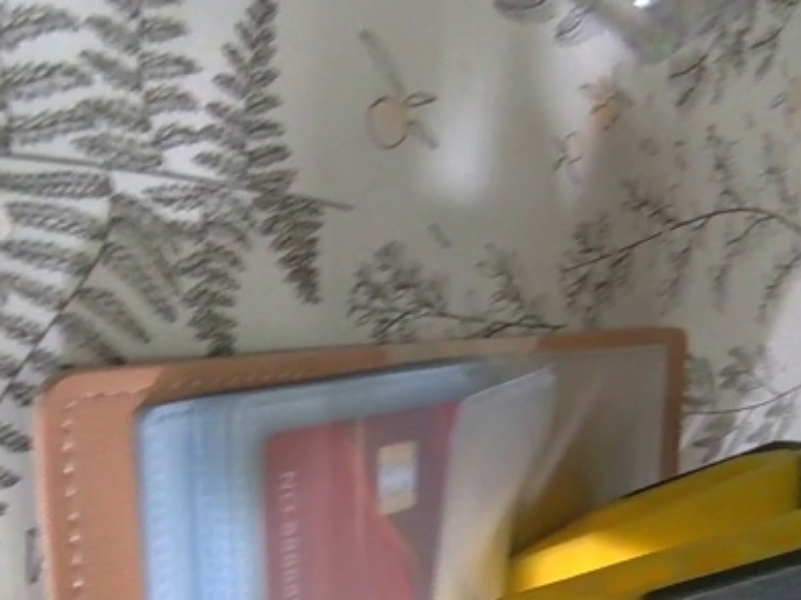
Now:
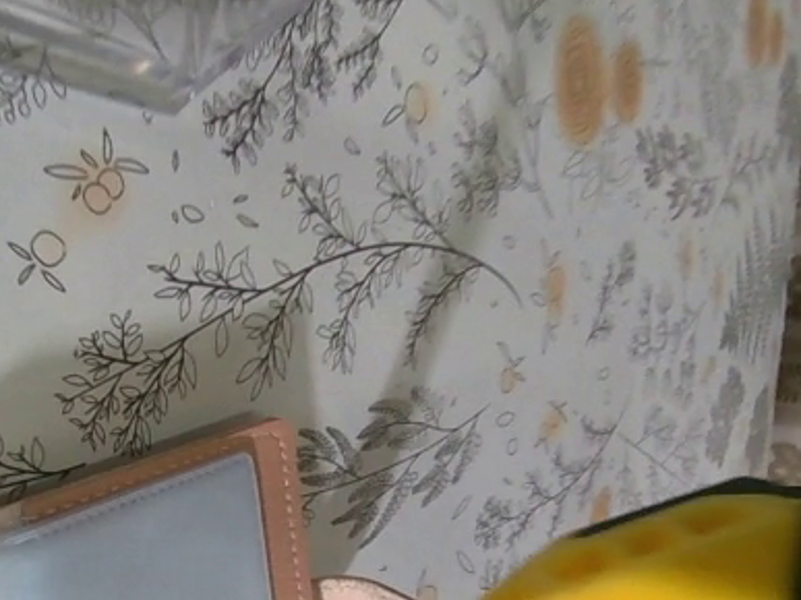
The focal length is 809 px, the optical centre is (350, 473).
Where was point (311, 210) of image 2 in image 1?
[718, 165]
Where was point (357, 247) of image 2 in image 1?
[741, 206]
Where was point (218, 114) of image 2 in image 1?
[676, 72]
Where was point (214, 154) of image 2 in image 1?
[670, 103]
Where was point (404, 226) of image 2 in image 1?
[772, 198]
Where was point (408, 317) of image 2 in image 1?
[764, 280]
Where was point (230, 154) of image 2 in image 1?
[679, 105]
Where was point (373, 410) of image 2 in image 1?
[731, 354]
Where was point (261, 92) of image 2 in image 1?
[704, 60]
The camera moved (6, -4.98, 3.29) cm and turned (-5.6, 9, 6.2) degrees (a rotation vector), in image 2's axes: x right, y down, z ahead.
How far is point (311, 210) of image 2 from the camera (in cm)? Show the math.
Match in image 1: (718, 165)
Lens distortion: small
With the camera's turn undone = (718, 165) rotated by (5.6, -9, -6.2) degrees = (548, 59)
Parallax in x = 548 - 311 = 237 px
Pixels from centre = 548 - 350 = 198 px
Depth = (focal length * move right - pixels from centre * move ahead) / parallax = (809 * 6 - 198 * 3.29) / 237 = (4854 - 651.42) / 237 = 4202.58 / 237 = 17.7 cm
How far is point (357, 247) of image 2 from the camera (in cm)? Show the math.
Match in image 1: (741, 206)
Lens distortion: small
With the camera's turn undone = (741, 206) rotated by (5.6, -9, -6.2) degrees = (572, 100)
Parallax in x = 572 - 357 = 215 px
Pixels from centre = 572 - 350 = 222 px
Depth = (focal length * move right - pixels from centre * move ahead) / parallax = (809 * 6 - 222 * 3.29) / 215 = (4854 - 730.38) / 215 = 4123.62 / 215 = 19.2 cm
